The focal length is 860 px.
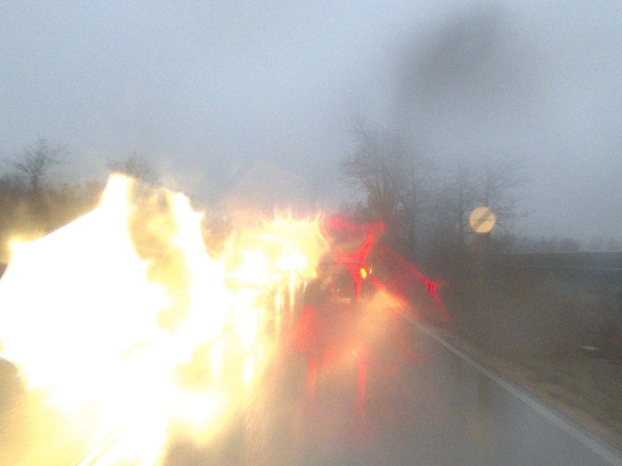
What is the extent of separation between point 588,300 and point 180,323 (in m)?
11.7

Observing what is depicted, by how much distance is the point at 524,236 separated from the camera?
18.9 meters

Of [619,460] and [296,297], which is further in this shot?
[296,297]

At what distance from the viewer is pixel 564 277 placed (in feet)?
74.8

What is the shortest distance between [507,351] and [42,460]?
923 cm

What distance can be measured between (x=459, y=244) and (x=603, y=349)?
380cm

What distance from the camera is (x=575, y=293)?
22.8 metres

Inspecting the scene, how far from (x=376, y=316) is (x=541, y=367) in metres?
7.28

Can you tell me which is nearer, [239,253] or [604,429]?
[604,429]

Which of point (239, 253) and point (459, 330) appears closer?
point (459, 330)

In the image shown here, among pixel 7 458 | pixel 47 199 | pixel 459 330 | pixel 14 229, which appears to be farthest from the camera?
pixel 47 199

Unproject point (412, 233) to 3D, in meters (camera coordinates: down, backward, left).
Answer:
(0.00, -19.16, -2.27)

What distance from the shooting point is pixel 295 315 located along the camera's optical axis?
18955 mm

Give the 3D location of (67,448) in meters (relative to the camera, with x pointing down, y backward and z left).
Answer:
(1.62, -6.80, 1.92)

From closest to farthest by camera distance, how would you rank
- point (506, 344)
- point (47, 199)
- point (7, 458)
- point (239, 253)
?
1. point (7, 458)
2. point (506, 344)
3. point (47, 199)
4. point (239, 253)

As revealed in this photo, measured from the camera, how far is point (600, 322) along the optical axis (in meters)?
19.1

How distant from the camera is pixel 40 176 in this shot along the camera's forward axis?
3259cm

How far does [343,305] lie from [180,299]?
3949 mm

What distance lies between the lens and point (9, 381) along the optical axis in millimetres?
10090

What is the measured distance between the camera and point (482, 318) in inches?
750

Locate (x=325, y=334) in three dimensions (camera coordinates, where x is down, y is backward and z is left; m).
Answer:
(2.16, -19.17, -0.31)

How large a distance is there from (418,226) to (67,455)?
13.4 m

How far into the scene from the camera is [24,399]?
894 cm
